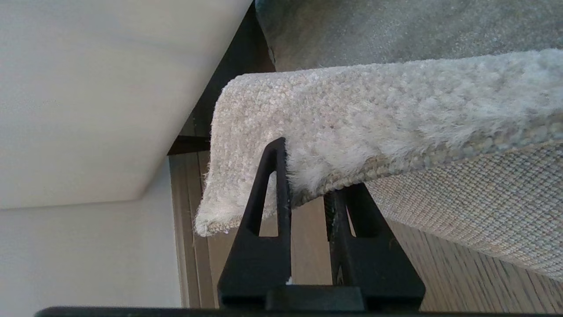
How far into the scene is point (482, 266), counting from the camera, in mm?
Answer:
273 mm.
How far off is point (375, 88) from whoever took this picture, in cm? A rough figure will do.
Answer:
13 cm.
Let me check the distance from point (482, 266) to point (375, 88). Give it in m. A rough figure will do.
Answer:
0.25 m.
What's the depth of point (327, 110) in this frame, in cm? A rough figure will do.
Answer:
13 cm.
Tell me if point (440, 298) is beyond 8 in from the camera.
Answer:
Yes.
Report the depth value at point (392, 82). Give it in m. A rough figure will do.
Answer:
0.13 m.
